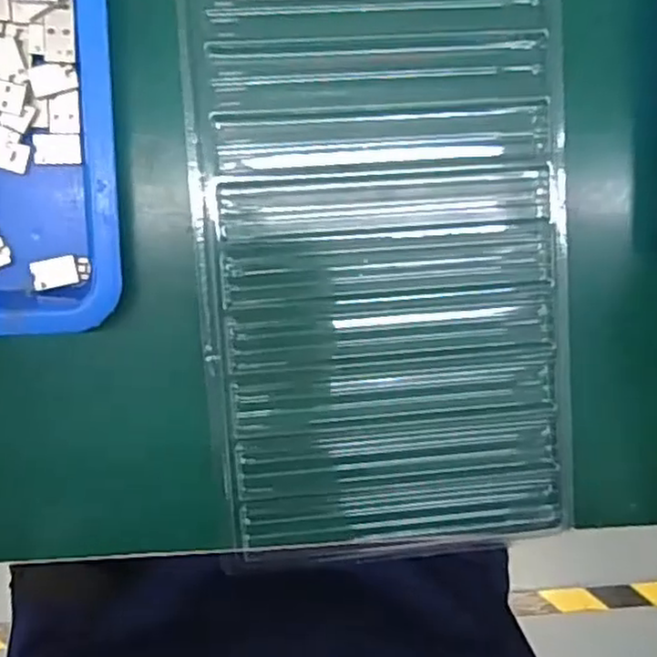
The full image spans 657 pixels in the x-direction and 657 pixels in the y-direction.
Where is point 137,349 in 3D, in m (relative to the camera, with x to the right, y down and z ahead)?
(-0.091, 0.010, 0.321)

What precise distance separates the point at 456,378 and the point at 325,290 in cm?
7.5

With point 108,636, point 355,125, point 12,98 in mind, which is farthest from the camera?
point 108,636

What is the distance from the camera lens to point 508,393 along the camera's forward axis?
1.061 ft

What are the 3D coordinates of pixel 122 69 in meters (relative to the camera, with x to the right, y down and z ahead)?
(-0.090, -0.112, 0.290)

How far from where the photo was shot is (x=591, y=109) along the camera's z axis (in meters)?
0.34

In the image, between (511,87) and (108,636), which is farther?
(108,636)

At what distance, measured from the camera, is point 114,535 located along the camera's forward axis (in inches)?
12.08

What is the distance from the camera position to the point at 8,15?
261mm

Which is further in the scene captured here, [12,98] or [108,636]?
[108,636]

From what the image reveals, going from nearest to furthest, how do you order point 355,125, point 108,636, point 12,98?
point 12,98 < point 355,125 < point 108,636

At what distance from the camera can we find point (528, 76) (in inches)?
11.89

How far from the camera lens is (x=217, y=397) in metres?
0.30

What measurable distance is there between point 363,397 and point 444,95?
0.14 metres

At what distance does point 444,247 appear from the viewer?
0.31 metres

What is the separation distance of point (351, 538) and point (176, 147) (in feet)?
0.64

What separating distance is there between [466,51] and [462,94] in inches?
0.72

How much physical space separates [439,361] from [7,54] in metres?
0.23

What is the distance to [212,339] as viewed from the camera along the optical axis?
30.0 cm

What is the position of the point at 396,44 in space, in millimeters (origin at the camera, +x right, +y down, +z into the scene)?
(29, -124, 297)

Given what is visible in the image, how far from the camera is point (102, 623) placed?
1.147ft

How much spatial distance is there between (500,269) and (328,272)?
0.08m

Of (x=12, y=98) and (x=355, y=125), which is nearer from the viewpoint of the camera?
(x=12, y=98)
